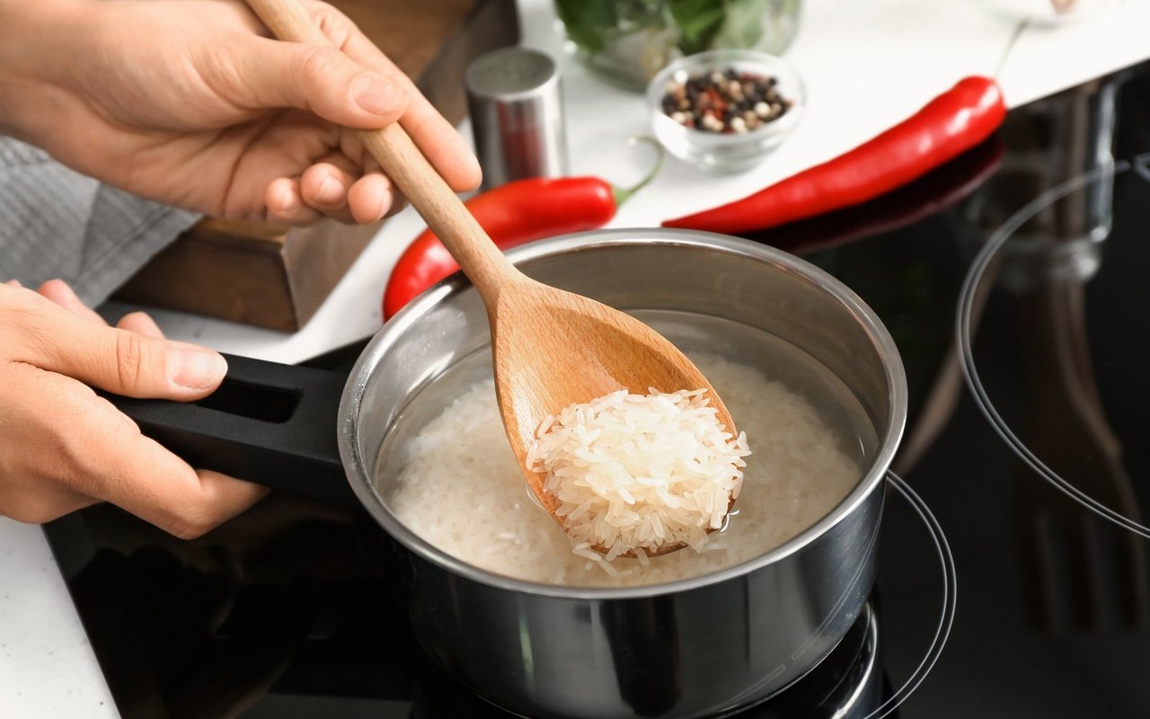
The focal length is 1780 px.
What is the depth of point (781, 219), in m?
0.655
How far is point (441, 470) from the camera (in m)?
0.534
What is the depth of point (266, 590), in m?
0.546
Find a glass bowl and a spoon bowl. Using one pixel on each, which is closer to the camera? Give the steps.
Glass bowl: pixel (726, 142), depth ≈ 68.2 cm
Spoon bowl: pixel (574, 365), depth ≈ 53.6 cm
Comparison: 53.6 < 68.2
Closer to the camera: spoon bowl
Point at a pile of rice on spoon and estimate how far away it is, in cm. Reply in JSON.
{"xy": [639, 472], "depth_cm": 49.6}
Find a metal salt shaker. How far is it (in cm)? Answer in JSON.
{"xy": [517, 115], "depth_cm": 67.2}
